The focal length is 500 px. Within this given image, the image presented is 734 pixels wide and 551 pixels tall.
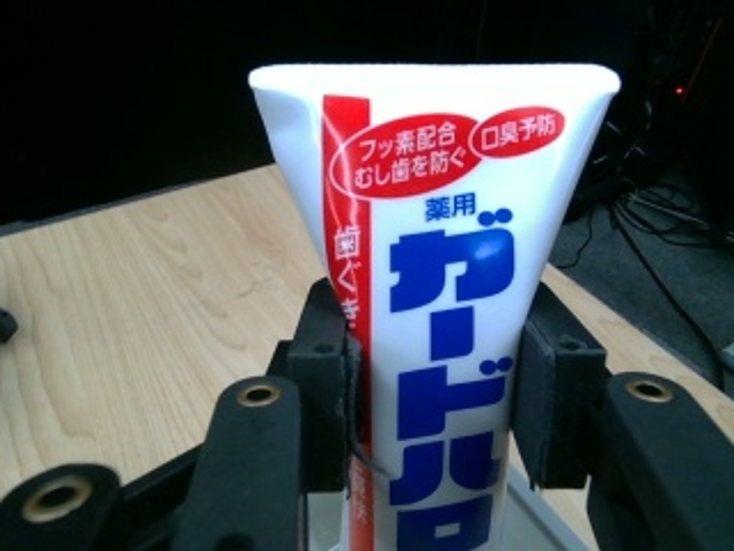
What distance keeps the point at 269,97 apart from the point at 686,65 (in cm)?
193.4

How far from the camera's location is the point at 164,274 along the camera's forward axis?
380 mm

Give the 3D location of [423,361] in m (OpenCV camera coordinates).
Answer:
(0.009, 0.014, 0.082)

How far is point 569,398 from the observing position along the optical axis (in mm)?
74

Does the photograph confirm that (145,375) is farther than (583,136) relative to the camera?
Yes

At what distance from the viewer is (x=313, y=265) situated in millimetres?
395

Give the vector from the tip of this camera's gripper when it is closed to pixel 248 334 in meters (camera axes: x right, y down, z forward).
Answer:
(-0.092, 0.031, 0.228)

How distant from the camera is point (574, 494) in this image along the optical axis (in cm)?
26.2

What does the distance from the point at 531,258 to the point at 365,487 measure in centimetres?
5.1

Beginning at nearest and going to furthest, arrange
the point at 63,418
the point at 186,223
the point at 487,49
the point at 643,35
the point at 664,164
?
the point at 63,418
the point at 186,223
the point at 487,49
the point at 643,35
the point at 664,164

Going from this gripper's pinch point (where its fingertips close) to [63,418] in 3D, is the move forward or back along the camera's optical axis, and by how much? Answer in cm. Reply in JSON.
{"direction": "forward", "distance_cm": 17.6}

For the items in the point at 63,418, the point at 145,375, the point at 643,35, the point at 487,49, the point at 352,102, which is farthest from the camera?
the point at 643,35

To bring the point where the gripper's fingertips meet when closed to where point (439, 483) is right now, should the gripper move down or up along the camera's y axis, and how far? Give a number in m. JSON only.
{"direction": "down", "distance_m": 0.029}

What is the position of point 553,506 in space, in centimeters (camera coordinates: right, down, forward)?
(9.8, 12.1, 25.7)

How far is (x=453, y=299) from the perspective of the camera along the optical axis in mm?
78

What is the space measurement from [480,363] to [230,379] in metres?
0.257

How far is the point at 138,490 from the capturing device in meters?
0.062

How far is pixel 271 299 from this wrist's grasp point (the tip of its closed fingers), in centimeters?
26.7

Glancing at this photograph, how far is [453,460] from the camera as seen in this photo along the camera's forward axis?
0.288 ft

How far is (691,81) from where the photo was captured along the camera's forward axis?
62.82 inches

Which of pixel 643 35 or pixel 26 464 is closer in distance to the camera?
pixel 26 464

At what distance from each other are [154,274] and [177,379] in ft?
0.343

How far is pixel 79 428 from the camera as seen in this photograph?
11.18 inches

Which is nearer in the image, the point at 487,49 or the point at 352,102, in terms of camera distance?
the point at 352,102

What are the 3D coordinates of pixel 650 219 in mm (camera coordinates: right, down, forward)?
(989, -196, 1699)

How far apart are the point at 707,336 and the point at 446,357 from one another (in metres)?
1.522

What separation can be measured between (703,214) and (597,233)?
380 millimetres
